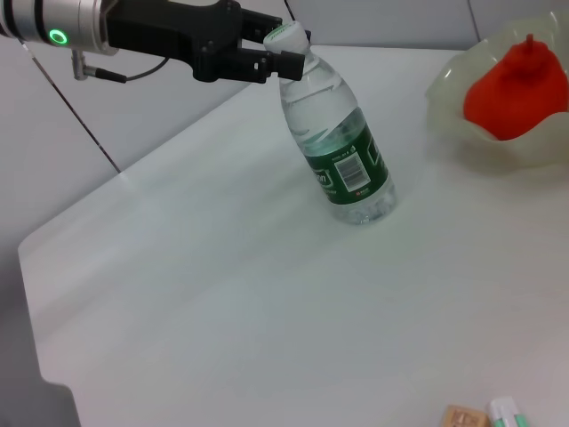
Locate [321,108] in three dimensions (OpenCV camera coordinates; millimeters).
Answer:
(24, -81, 414)

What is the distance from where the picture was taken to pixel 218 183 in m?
0.688

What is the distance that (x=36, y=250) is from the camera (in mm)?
782

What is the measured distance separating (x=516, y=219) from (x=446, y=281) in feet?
0.245

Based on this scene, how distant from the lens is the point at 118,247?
26.24 inches

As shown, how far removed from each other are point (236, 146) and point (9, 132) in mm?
336

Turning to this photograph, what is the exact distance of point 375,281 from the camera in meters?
0.415

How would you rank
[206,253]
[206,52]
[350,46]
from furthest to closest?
[350,46], [206,253], [206,52]

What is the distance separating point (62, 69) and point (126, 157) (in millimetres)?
165

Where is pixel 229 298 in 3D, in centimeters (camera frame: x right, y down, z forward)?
(-5.4, 7.5, 48.2)

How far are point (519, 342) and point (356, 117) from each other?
0.203 metres

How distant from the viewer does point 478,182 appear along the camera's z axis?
0.456 m

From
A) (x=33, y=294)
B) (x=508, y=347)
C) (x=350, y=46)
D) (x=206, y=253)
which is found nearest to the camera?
(x=508, y=347)

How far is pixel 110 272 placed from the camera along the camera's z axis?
0.624 meters

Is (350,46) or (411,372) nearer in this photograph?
(411,372)

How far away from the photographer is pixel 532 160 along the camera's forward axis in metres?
0.432

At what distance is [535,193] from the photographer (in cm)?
41.5

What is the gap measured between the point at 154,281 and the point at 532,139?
381 mm

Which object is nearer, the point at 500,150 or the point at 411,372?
the point at 411,372

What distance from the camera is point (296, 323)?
0.417 metres

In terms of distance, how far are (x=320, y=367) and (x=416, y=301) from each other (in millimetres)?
82

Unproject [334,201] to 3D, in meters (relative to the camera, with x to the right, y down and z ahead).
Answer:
(0.038, -0.011, 0.458)
